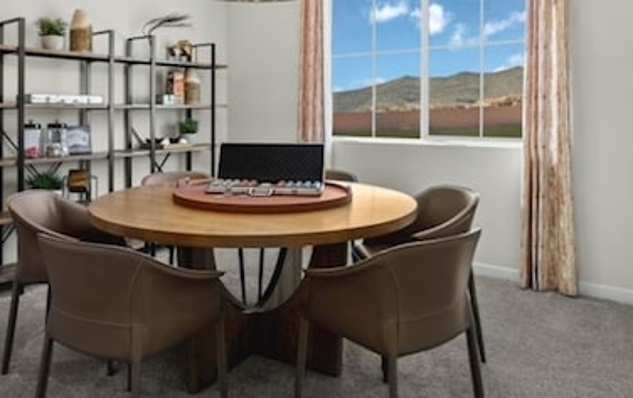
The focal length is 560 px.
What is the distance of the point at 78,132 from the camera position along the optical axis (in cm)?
394

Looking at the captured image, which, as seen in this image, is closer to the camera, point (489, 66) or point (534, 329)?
point (534, 329)

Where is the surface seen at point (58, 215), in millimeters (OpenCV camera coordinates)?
(-1270, 78, 2641)

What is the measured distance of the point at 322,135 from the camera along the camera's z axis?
187 inches

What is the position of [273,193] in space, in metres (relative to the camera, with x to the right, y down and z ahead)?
(-0.20, -0.03, 2.54)

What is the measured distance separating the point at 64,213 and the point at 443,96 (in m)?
2.97

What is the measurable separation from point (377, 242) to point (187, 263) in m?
1.08

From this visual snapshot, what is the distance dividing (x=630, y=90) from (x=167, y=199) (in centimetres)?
289

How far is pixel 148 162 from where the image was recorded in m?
4.72

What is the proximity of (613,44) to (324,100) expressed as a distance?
2110 millimetres

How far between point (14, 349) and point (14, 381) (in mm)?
375

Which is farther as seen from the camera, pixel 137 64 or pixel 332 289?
pixel 137 64

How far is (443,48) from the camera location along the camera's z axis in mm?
4299

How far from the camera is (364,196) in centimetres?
280

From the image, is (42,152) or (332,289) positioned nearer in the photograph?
(332,289)

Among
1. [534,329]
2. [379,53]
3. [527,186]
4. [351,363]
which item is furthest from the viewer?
[379,53]

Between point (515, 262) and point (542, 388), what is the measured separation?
1.72 metres

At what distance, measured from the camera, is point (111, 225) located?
2.03 m

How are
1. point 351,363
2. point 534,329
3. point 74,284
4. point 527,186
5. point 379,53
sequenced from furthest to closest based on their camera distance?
point 379,53
point 527,186
point 534,329
point 351,363
point 74,284

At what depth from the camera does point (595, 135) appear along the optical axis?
3732 mm

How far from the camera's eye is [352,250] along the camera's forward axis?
9.51 ft

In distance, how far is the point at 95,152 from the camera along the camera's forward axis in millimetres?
4047

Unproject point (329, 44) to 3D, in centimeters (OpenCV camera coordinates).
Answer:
(10, -132, 471)
